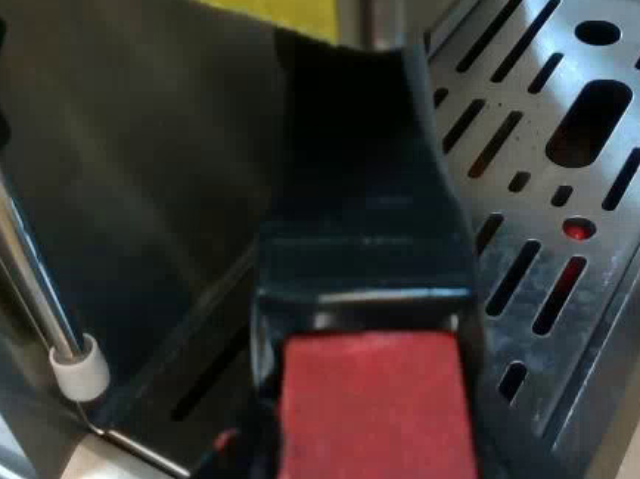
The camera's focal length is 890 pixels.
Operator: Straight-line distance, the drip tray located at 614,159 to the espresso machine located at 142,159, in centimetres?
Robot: Approx. 17.6 centimetres
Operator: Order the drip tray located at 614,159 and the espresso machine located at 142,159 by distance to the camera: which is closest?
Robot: The espresso machine
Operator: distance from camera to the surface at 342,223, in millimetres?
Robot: Approx. 106 millimetres
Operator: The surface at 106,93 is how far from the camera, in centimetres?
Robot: Approx. 21.6 centimetres
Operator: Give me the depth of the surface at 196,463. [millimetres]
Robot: Approx. 94 millimetres
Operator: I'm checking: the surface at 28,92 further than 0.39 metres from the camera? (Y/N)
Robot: N
